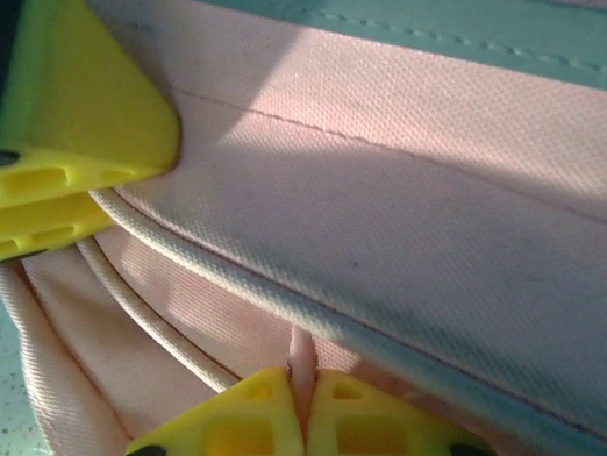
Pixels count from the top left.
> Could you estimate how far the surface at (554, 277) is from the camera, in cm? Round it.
7 centimetres
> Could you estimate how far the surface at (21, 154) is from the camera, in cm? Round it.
6 centimetres
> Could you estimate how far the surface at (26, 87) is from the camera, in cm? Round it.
7 centimetres
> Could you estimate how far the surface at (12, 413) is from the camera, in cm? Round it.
20 centimetres
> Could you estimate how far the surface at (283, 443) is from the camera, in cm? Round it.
6 centimetres
